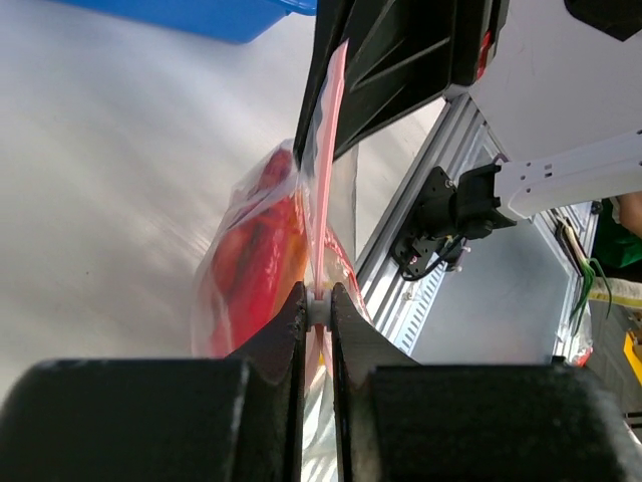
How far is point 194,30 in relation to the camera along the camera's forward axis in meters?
0.427

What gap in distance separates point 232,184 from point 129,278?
0.147m

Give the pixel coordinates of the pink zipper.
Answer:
(329, 151)

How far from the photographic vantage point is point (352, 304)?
0.123 meters

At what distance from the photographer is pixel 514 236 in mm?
792

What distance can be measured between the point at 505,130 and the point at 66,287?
785 millimetres

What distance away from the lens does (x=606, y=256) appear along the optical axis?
1.332 meters

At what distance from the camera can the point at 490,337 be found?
0.694 metres

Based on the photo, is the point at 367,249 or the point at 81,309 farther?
the point at 367,249

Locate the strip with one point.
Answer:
[323, 173]

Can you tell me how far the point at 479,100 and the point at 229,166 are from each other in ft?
1.831

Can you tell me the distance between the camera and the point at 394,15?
0.153 metres

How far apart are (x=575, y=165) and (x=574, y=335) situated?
0.641m

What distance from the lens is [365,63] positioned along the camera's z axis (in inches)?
6.01

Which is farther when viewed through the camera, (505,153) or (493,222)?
(505,153)

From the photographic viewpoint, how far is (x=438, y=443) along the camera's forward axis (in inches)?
1.19

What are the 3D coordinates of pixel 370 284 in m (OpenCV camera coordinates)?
(0.064, 0.056, 0.543)

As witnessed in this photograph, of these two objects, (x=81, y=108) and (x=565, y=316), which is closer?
(x=81, y=108)

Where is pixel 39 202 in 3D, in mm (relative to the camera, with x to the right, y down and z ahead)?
(-244, -36, 332)
